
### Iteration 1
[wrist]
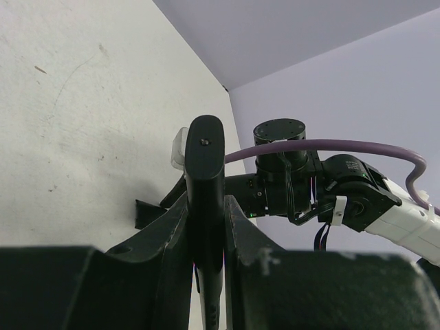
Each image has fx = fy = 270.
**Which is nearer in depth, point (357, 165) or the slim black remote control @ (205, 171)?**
The slim black remote control @ (205, 171)

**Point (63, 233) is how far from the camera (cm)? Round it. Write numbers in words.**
Twenty-six centimetres


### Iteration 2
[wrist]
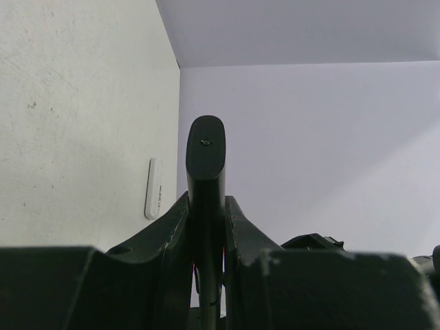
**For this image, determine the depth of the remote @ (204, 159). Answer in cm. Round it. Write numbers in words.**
Nine centimetres

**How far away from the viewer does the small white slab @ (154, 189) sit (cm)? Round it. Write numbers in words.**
Fifty-seven centimetres

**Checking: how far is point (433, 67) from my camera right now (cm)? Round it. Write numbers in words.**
Ninety-four centimetres

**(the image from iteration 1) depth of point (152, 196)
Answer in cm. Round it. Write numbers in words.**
Forty centimetres

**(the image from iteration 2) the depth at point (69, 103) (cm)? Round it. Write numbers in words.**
Thirty-one centimetres

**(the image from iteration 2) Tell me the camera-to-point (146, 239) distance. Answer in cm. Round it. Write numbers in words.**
Eight centimetres

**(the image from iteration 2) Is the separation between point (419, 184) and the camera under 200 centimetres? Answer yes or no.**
Yes

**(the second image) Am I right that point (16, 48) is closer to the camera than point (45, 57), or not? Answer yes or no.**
Yes

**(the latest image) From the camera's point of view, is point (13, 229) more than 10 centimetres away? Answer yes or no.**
Yes

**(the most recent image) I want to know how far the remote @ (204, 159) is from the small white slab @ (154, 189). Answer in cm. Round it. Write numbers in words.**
Fifty centimetres

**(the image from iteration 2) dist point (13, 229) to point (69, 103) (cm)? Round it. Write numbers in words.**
Fifteen centimetres

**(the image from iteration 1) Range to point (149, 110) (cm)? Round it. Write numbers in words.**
Forty-seven centimetres

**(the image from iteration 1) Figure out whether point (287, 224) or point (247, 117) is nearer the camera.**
Point (287, 224)

